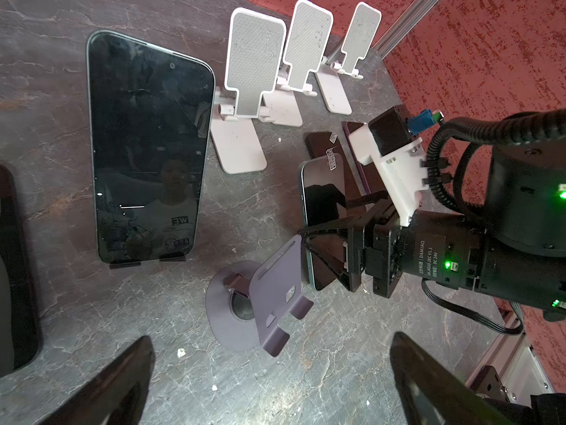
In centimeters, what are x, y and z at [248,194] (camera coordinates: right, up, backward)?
(-4.5, 2.1, -30.5)

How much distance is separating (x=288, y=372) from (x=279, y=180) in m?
0.220

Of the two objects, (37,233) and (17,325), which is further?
(37,233)

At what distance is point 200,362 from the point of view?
218 mm

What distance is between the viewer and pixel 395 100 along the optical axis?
2.081 feet

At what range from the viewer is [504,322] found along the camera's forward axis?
1.830ft

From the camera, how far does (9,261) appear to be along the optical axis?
168 mm

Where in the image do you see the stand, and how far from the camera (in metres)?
(258, 305), 0.170 metres

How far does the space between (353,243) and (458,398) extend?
144mm

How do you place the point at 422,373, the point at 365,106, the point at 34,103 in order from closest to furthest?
the point at 422,373 < the point at 34,103 < the point at 365,106

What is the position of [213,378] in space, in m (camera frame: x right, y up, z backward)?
(-0.065, -0.144, -0.220)

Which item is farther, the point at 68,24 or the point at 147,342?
the point at 68,24

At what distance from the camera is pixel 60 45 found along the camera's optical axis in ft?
0.798

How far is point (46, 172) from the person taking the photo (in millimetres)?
202

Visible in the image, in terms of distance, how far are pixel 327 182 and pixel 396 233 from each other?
0.313 feet

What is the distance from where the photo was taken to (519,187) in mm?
137

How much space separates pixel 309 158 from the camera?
0.390 metres

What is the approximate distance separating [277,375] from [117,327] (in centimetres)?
16.1
